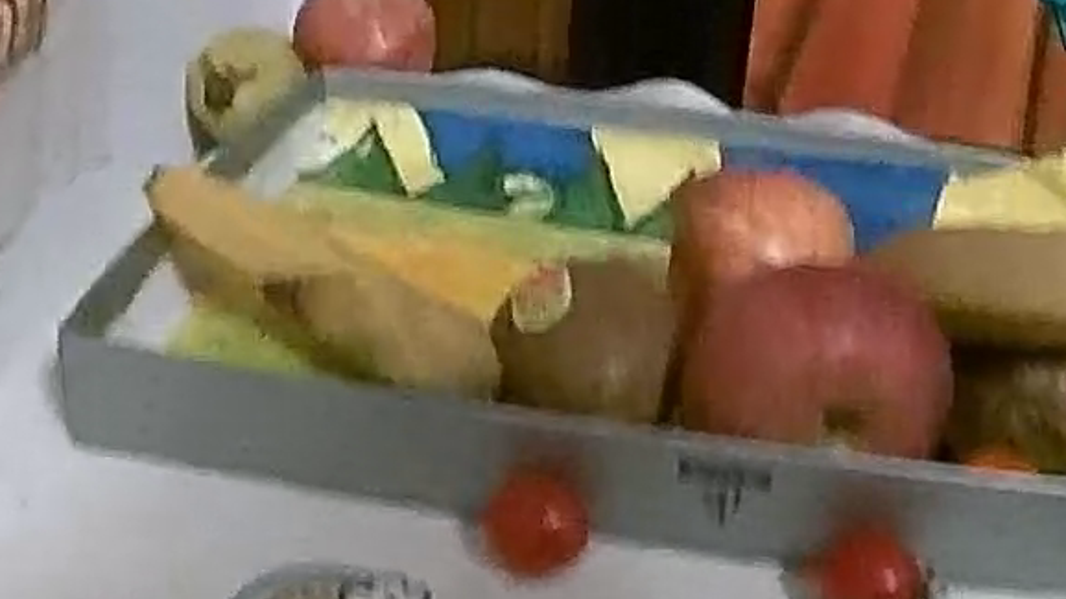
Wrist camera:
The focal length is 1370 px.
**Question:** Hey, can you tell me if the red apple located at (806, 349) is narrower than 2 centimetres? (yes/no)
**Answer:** no

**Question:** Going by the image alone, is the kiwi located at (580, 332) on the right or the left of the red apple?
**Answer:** left

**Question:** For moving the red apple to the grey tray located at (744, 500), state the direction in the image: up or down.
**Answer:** down

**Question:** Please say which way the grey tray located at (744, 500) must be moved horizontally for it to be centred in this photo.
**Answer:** left

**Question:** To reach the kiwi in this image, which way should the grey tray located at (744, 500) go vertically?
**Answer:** up

